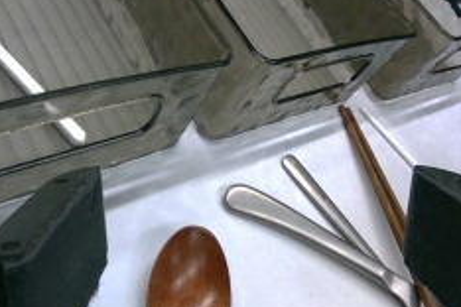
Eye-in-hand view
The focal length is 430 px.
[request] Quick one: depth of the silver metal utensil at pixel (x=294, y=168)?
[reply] Somewhere near 11.3 inches.
